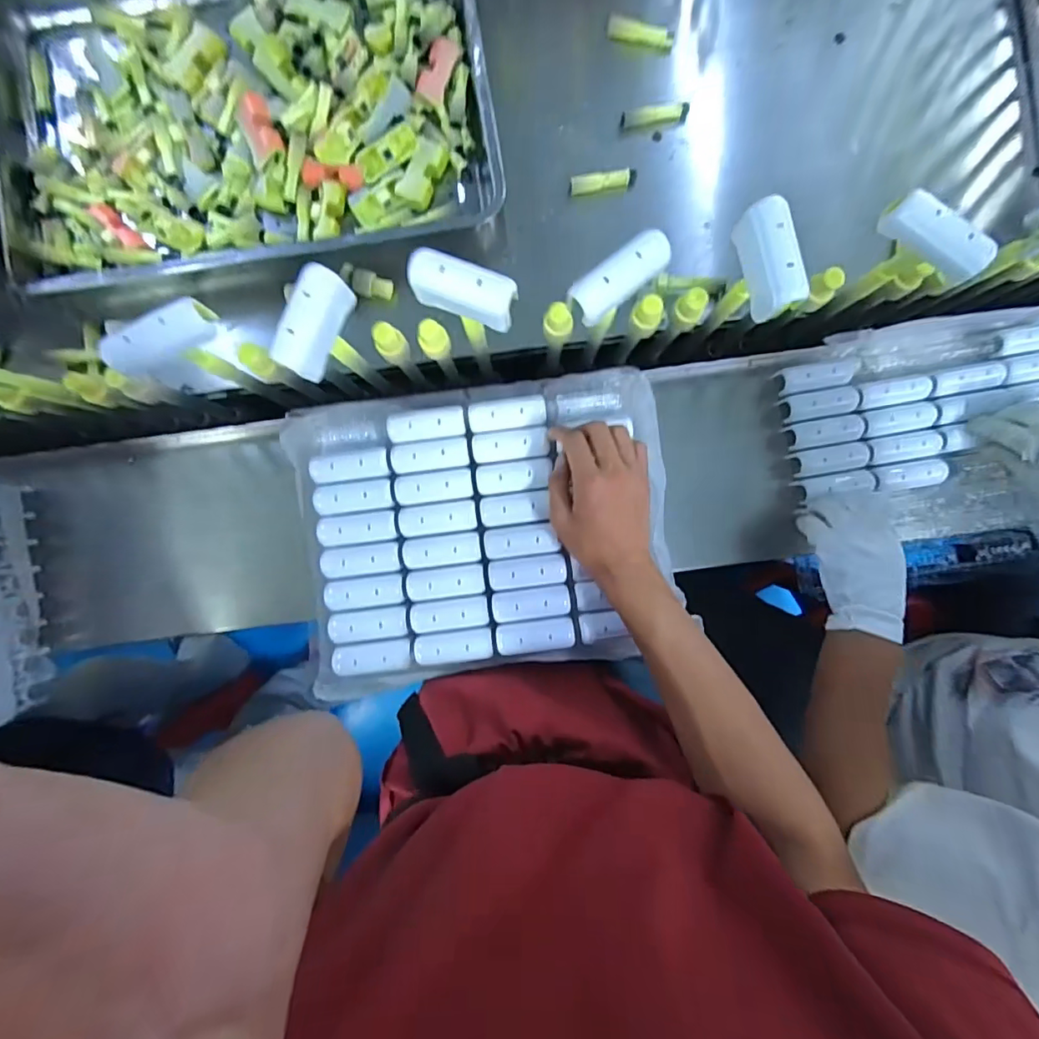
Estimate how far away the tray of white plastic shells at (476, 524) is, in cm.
52.0
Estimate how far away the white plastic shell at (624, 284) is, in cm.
37.8
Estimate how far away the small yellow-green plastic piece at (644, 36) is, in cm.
63.2
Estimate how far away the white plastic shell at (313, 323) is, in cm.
39.0
